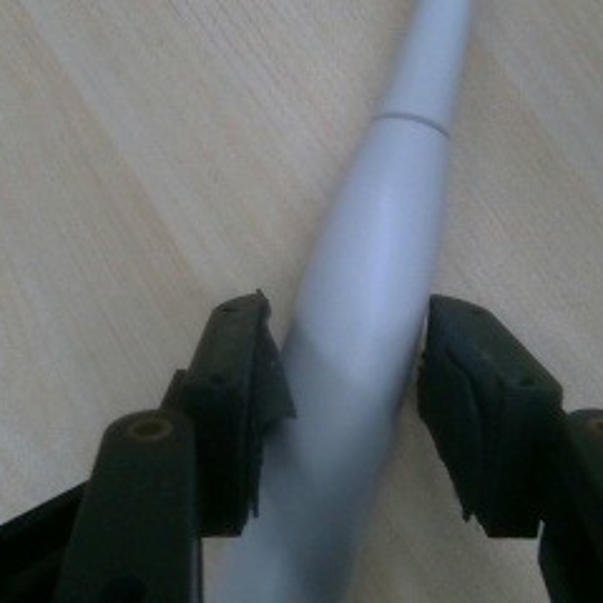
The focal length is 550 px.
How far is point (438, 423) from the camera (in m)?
0.09
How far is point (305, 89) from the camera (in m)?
0.12
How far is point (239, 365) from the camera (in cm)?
7.5
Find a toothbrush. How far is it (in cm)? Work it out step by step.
Pixel: (350, 347)
Endpoints: (302, 289), (420, 323)
Apparent size = √((420 - 302)² + (323 - 289)²) = 123 px
Real size ≈ 2.0 cm
Distance = focal length × real size / apparent size = 550 × 2.0 / 123 = 8.9 cm
